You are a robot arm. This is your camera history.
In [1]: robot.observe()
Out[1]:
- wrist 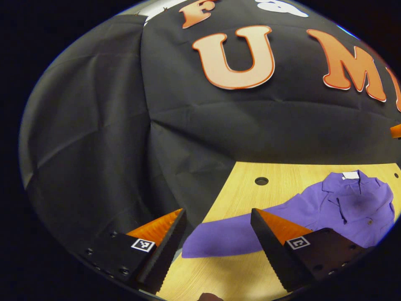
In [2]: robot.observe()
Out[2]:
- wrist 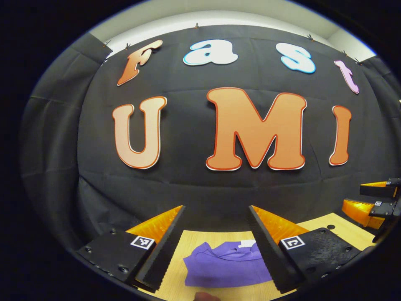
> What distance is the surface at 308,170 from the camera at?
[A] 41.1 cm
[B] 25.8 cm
A
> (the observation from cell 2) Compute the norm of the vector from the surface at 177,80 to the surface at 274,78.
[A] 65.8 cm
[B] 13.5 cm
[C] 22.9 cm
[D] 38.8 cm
D
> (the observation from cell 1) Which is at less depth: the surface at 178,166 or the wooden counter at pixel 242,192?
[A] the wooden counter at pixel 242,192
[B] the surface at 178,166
A
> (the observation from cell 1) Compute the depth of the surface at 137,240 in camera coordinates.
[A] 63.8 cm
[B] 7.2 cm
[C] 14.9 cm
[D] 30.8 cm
B
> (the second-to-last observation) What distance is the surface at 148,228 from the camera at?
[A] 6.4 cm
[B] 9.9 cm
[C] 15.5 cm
B
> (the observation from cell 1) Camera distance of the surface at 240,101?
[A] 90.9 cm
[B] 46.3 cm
B
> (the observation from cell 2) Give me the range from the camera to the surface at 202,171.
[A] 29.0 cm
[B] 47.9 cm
B
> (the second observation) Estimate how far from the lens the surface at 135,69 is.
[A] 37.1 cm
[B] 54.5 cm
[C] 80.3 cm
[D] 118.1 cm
B
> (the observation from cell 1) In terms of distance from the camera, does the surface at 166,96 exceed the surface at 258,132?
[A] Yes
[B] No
A
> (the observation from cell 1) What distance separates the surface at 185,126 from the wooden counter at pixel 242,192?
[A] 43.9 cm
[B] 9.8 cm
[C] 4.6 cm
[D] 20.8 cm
A
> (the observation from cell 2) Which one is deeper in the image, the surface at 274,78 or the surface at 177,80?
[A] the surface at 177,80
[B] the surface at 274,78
A
